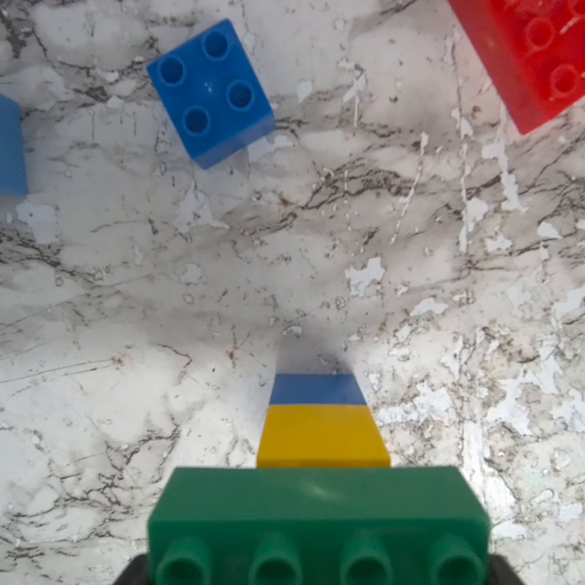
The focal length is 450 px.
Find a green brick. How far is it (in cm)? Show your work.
Location: (321, 569)
Opposite edges: (151, 576), (484, 576)
Size in pixels = 484 - 151 = 333 px
True size ≈ 5.7 cm
Depth = focal length × true size / size in pixels = 450 × 5.7 / 333 = 7.7 cm
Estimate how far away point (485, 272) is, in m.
0.178
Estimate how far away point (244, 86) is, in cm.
14.8
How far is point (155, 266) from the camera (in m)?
0.177
